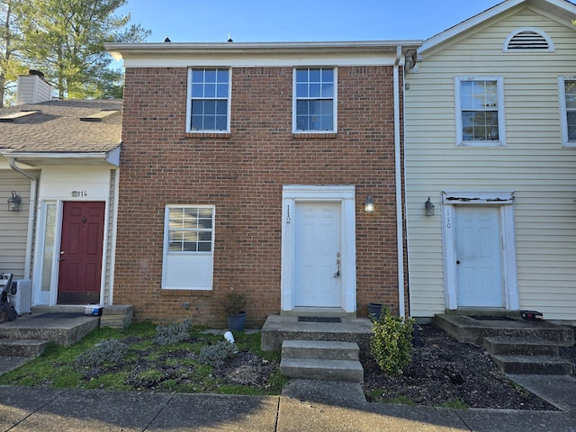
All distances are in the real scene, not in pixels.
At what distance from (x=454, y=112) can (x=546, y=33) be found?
8.88ft

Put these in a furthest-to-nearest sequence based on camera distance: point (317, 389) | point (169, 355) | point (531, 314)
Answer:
point (531, 314) > point (169, 355) > point (317, 389)

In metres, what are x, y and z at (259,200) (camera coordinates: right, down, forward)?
(-0.55, -0.31, 6.71)

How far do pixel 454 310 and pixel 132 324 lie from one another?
20.5ft

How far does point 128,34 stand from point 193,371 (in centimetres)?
1756

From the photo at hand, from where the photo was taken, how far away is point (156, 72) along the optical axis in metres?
7.03

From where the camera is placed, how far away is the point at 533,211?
6945mm

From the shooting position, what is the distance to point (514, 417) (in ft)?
11.6

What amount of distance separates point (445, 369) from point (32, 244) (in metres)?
7.81

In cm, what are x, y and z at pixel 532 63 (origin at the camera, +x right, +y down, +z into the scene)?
(515, -322, 725)

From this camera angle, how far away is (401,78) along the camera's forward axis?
694 cm

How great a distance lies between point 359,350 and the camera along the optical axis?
5.04m

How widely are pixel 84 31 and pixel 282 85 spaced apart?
13967mm

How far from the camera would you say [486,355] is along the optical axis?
5.24 meters

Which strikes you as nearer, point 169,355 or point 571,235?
point 169,355

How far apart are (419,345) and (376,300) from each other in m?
1.09

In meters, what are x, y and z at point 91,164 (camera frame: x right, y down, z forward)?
(-3.88, -1.02, 6.78)

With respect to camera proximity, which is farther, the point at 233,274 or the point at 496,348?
the point at 233,274

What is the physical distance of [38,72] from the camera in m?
11.1

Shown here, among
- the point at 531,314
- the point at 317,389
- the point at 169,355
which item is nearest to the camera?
the point at 317,389

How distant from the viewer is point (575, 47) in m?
7.30

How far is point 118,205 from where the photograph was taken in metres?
6.80

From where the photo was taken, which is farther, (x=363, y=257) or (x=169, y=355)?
(x=363, y=257)
